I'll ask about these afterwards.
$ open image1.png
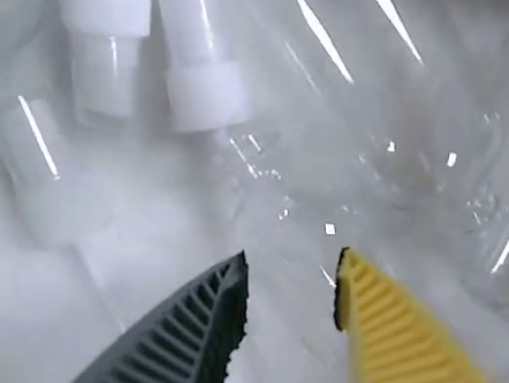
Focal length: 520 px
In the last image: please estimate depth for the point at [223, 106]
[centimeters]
Depth: 16.6 cm.
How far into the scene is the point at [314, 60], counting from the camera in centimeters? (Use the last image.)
Depth: 16.4 cm.
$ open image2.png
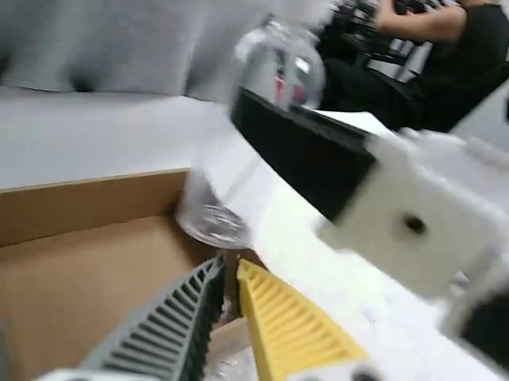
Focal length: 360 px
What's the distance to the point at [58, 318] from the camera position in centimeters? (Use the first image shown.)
Depth: 17.8 cm.
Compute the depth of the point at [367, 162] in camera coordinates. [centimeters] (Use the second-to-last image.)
Roughly 17.1 cm from the viewpoint.
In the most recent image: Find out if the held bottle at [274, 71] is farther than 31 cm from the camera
Nope.
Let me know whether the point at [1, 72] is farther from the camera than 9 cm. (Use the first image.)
Yep.
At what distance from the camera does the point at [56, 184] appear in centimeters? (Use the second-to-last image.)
I'd estimate 16.9 cm.
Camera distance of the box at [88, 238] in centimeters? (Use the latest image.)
31.1 cm from the camera.
